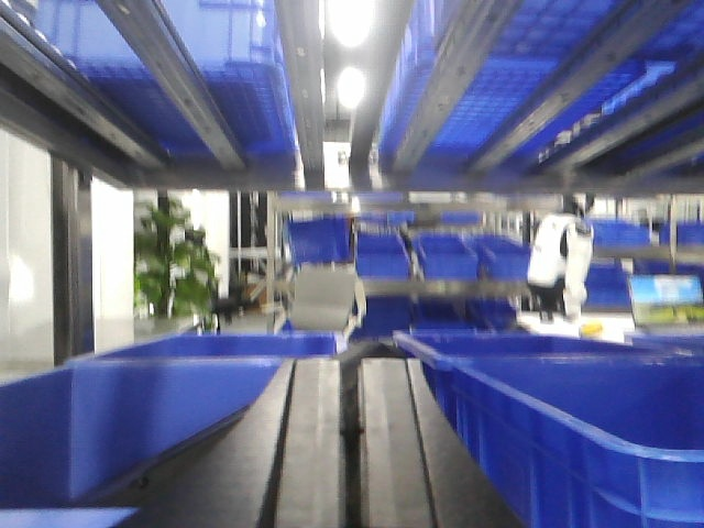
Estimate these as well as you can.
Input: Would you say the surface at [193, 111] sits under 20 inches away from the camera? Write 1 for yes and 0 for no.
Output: 0
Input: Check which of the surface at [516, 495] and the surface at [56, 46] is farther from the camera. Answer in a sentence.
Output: Between the surface at [516, 495] and the surface at [56, 46], the more distant from the lens is the surface at [56, 46].
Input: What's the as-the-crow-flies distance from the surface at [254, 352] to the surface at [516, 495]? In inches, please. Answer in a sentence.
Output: The actual distance between the surface at [254, 352] and the surface at [516, 495] is close to 28.7 inches.
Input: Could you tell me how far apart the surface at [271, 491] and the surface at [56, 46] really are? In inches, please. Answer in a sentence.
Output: As the crow flies, the surface at [271, 491] to the surface at [56, 46] is 29.6 inches.
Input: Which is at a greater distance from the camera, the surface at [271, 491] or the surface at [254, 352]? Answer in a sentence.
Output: In terms of distance to the camera, between the surface at [271, 491] and the surface at [254, 352] the larger belongs to the surface at [254, 352].
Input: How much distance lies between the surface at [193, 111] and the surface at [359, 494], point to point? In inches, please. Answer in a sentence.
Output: The real-world distance between the surface at [193, 111] and the surface at [359, 494] is approximately 30.3 inches.
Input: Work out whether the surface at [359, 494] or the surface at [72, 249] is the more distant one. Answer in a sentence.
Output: Between the surface at [359, 494] and the surface at [72, 249], the object deeper in the scene is the surface at [72, 249].
